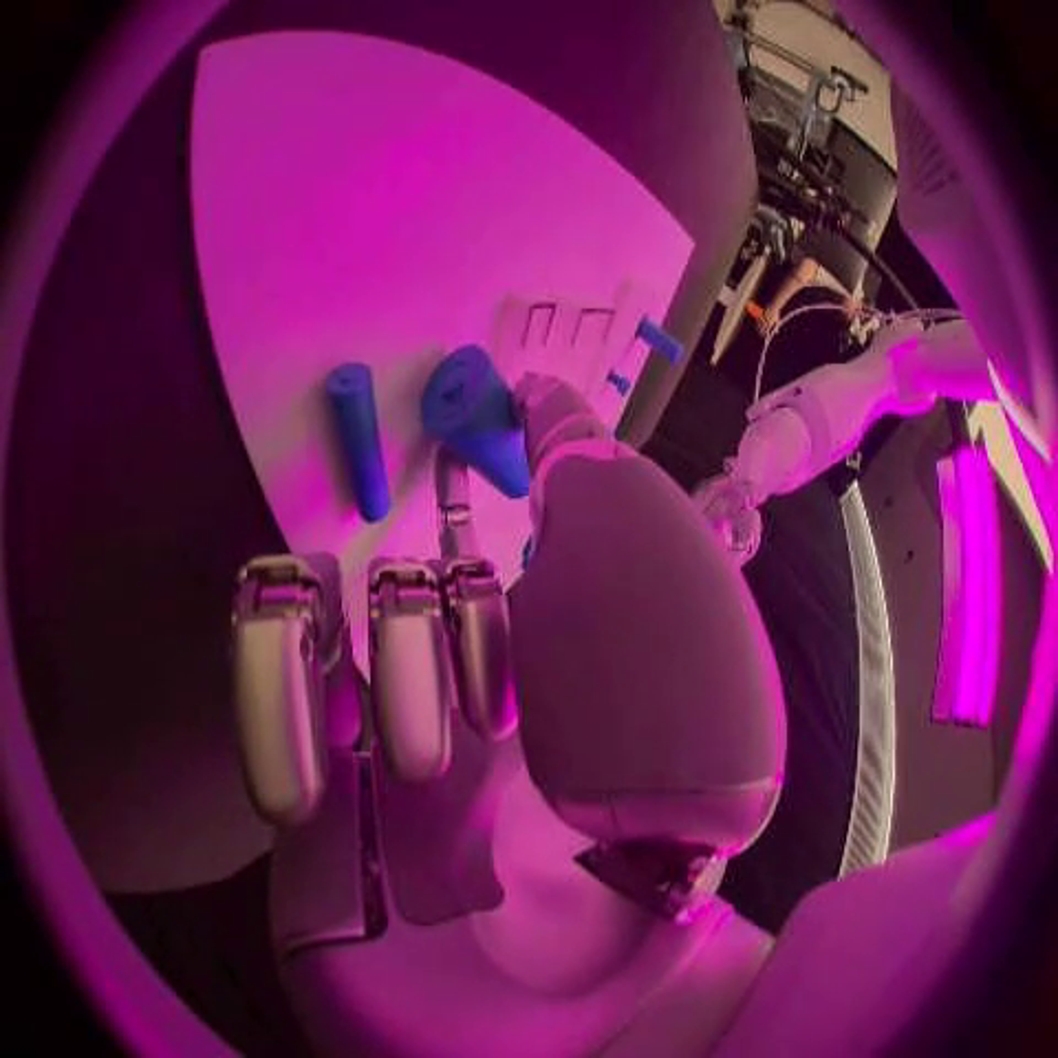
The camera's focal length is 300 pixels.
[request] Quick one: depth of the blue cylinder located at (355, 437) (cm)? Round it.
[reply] The depth is 8 centimeters.
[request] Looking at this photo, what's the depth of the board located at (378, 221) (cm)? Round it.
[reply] The board located at (378, 221) sits about 6 centimeters away.
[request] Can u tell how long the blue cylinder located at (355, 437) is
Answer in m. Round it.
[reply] around 0.05 meters
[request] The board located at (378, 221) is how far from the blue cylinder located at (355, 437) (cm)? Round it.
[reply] Around 5 centimeters, point to point.
